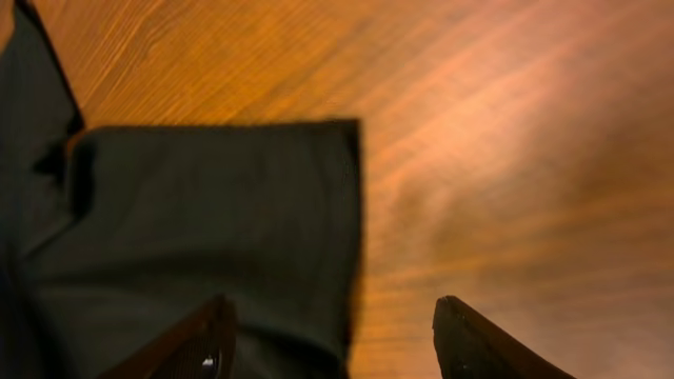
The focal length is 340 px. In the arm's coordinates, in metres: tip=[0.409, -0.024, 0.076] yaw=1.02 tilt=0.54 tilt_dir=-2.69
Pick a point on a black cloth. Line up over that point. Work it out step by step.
Black cloth: pixel (204, 212)
Where the gripper would land: (412, 236)
Error right in the image ≈ -0.149 m
Error up in the image ≈ -0.004 m
Image right, in the arm's axes = (cos(yaw), sin(yaw)) = (cos(1.02), sin(1.02)) = (0.523, 0.852)
Image up, in the arm's axes = (-sin(yaw), cos(yaw)) = (-0.852, 0.523)
Move = error right × image right + error up × image up = -0.149 × (0.523, 0.852) + (-0.004) × (-0.852, 0.523) = (-0.075, -0.129) m
Target = tip + move = (0.409, -0.024) + (-0.075, -0.129) = (0.334, -0.153) m
Distance to move = √((-0.075)² + (-0.129)²) = 0.149 m
Lined up before the move (within 0.02 m)? 0.149 ≥ 0.02, so no
